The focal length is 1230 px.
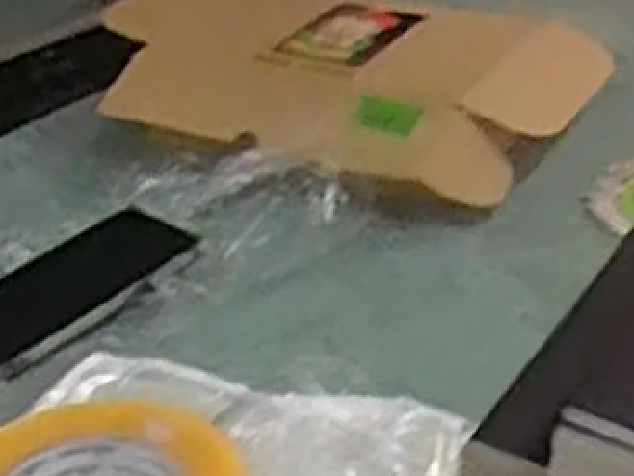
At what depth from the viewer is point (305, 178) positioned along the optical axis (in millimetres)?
826

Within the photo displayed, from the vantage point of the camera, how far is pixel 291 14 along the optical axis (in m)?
1.036

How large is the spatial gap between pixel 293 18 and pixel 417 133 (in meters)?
0.251

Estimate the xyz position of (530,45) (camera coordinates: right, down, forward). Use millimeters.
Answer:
(161, -145, 921)

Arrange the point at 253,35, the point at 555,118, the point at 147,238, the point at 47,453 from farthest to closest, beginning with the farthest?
the point at 253,35 > the point at 555,118 > the point at 147,238 > the point at 47,453

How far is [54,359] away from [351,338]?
0.574ft

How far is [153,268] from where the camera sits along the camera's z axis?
30.91 inches

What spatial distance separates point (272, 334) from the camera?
2.418ft

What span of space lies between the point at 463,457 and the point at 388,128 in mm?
308

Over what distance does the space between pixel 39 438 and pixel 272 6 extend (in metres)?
0.562

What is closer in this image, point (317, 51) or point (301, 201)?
point (301, 201)

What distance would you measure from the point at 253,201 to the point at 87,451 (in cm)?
29.4

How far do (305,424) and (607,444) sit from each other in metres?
0.149

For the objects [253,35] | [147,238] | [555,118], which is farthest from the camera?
[253,35]

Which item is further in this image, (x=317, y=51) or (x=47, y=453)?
(x=317, y=51)

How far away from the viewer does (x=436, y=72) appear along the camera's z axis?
89.0cm

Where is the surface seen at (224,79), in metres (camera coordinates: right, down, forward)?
(-0.076, -0.130, 1.022)

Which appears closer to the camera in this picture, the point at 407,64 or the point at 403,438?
the point at 403,438

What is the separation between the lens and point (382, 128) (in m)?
0.843

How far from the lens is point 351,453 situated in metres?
0.594

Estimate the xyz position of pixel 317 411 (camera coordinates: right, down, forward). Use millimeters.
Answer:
(0, 86, 609)

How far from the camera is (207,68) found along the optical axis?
3.328ft

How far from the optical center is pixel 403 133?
2.737 feet
